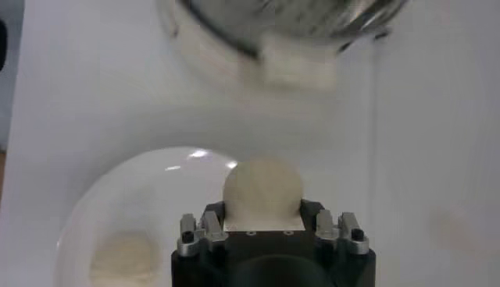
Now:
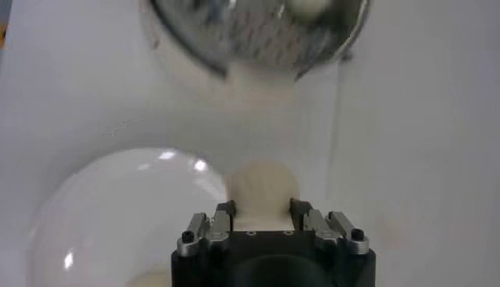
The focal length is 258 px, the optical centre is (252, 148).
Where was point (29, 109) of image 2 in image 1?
[50, 114]
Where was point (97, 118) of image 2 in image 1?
[119, 118]
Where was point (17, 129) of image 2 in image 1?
[39, 136]
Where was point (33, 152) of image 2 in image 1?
[57, 158]
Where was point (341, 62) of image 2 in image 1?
[376, 41]
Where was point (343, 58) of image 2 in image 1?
[378, 36]
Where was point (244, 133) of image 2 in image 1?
[276, 126]
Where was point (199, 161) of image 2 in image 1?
[231, 161]
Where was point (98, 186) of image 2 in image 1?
[124, 192]
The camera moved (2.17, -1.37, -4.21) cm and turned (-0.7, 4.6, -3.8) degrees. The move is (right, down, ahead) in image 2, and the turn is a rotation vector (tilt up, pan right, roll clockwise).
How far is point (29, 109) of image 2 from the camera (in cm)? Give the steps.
Same point in image 1: (50, 114)
Lens distortion: small
With the camera's turn undone = (50, 114) rotated by (0.7, -4.6, 3.8) degrees = (17, 93)
Disparity in y = 93 − 109 = -16 px
Pixels from centre = 93 − 148 = -55 px
Depth = (focal length × move down − pixels from centre × move ahead) ÷ disparity = (258 × (-1.37) − (-55) × (-4.21)) ÷ (-16) = (-353.46 − 231.55) ÷ (-16) = -585.01 ÷ (-16) = 36.6 cm
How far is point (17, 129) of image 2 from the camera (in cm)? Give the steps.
Same point in image 1: (39, 136)
Lens distortion: small
With the camera's turn undone = (39, 136) rotated by (0.7, -4.6, 3.8) degrees = (3, 116)
Disparity in x = 3 − 17 = -14 px
Pixels from centre = 3 − 252 = -249 px
Depth = (focal length × move right − pixels from centre × move ahead) ÷ disparity = (258 × 2.17 − (-249) × (-4.21)) ÷ (-14) = (559.86 − 1048.29) ÷ (-14) = -488.43 ÷ (-14) = 34.9 cm
